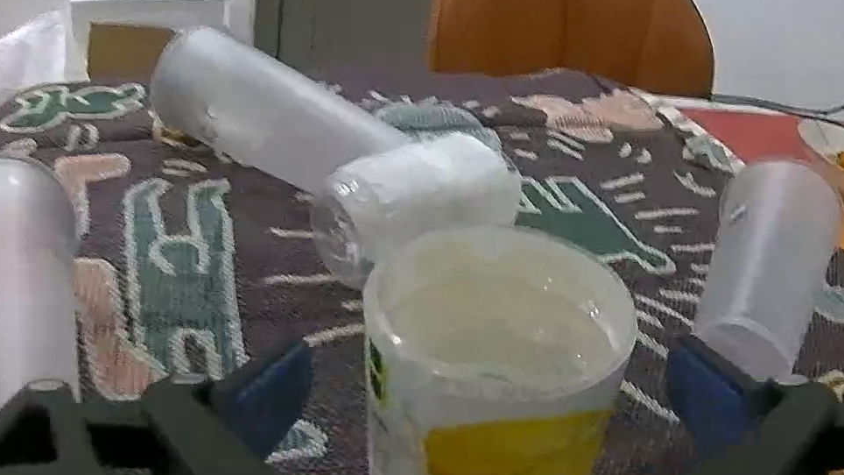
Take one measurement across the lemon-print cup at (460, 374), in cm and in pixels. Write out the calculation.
True size ≈ 5.5 cm
Endpoints: (366, 374), (622, 374)
Size in pixels = 622 - 366 = 256 px
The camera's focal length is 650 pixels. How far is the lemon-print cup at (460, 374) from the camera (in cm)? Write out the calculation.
Distance = focal length * true size / size in pixels = 650 * 5.5 / 256 = 14.0 cm
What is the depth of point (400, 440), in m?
0.135
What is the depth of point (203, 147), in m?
0.442
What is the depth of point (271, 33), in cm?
171.0
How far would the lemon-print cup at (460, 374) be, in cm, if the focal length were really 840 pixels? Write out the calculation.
Distance = focal length * true size / size in pixels = 840 * 5.5 / 256 = 18.0 cm
